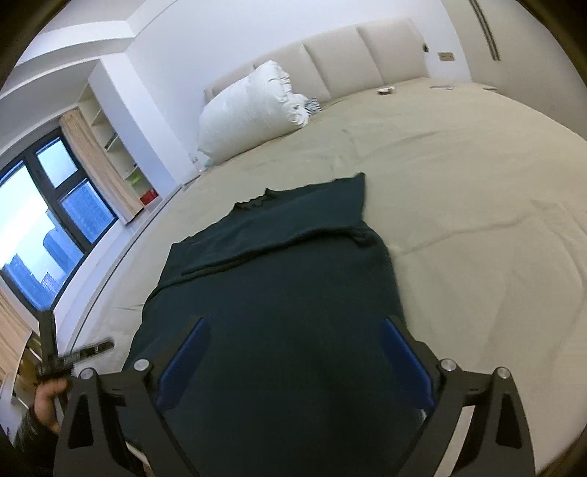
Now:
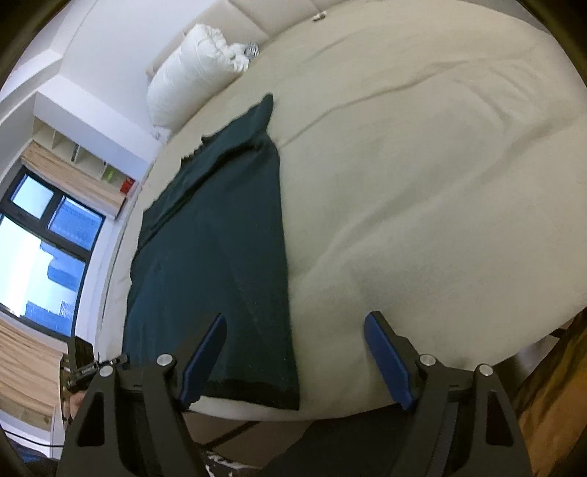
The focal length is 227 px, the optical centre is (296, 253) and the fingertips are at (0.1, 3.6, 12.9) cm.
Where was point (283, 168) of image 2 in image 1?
[404, 287]
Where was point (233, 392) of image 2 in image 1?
out of view
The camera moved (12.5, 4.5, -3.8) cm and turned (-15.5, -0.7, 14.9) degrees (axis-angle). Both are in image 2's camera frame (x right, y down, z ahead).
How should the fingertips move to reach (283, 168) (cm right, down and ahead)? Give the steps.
Same point in image 1: (404, 287)
Lens distortion: too large to triangulate
Depth ≈ 25.0 cm
Right of the camera ≈ -1.6 cm
Down from the camera ≈ -9.9 cm
Offset = (right, down, depth) − fingertips = (-1.6, -9.9, 25.0) − (0.1, 3.6, 12.9) = (-1.7, -13.5, 12.1) cm
Would closing now pinch that exact spot? no
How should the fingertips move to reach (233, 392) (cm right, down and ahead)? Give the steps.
Same point in image 1: out of view, so can't triangulate
Depth ≈ 15.6 cm
Right of the camera ≈ -5.2 cm
Down from the camera ≈ 11.4 cm
Offset = (right, down, depth) − fingertips = (-5.2, 11.4, 15.6) − (0.1, 3.6, 12.9) = (-5.3, 7.8, 2.7) cm
Would closing now pinch that exact spot? no
